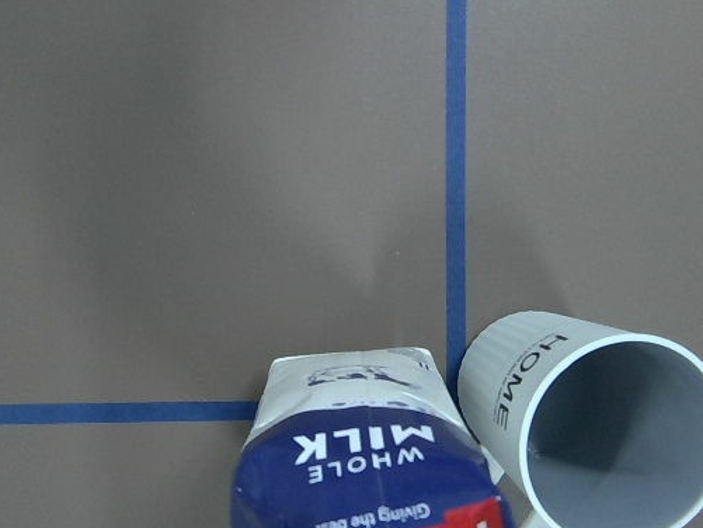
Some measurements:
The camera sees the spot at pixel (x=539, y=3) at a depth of thirty-three centimetres.
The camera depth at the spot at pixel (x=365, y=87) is thirty-two centimetres.
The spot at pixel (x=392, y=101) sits thirty-two centimetres from the camera.
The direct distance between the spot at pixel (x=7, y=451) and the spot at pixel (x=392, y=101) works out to twenty-five centimetres.
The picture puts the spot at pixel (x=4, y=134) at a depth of thirty centimetres.
